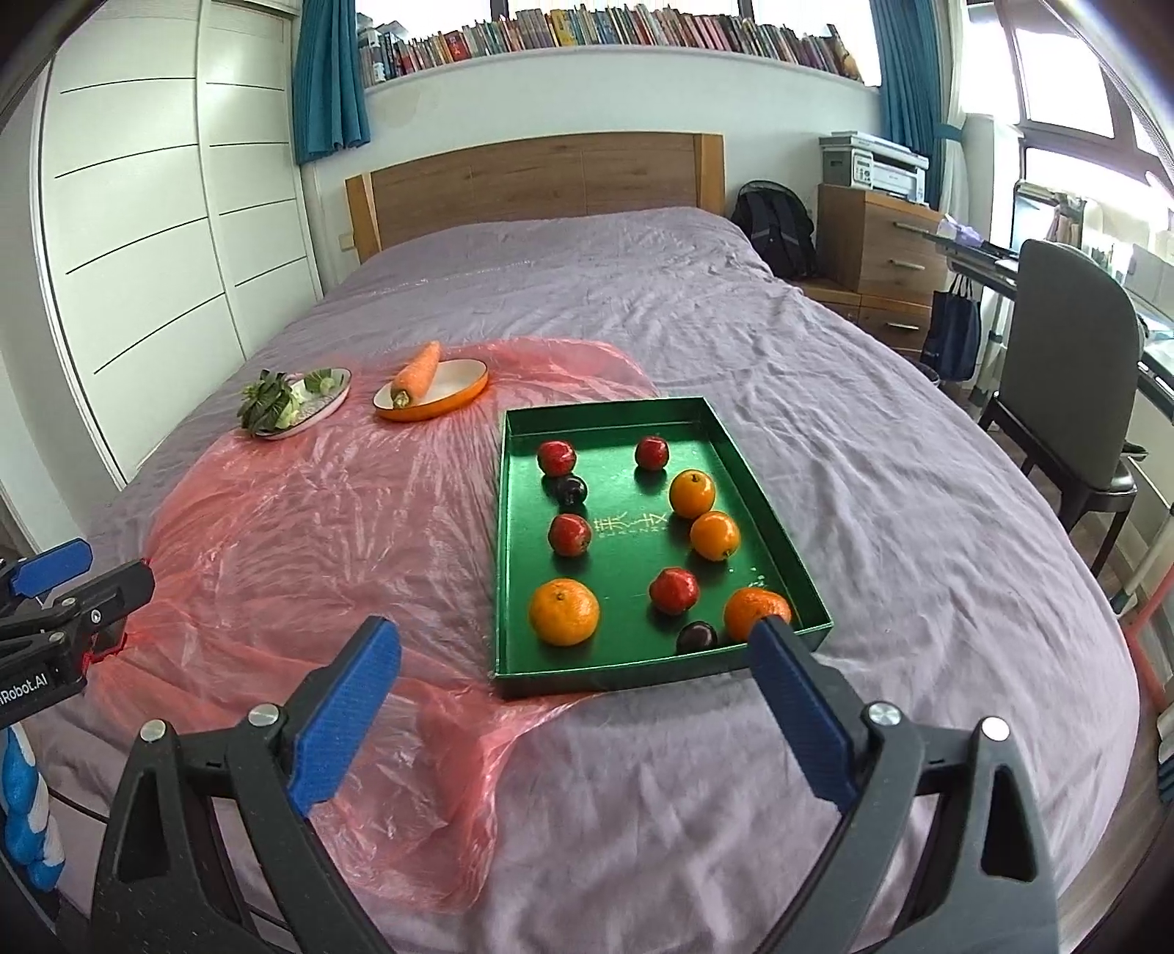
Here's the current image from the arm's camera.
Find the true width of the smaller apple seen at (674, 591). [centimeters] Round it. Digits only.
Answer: 3
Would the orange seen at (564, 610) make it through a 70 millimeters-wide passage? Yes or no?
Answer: yes
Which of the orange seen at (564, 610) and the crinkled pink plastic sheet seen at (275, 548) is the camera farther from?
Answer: crinkled pink plastic sheet
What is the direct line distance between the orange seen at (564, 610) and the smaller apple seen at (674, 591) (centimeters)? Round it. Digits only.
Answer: 8
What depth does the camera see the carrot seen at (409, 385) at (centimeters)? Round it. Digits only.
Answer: 57
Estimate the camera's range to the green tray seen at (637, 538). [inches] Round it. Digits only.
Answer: 14
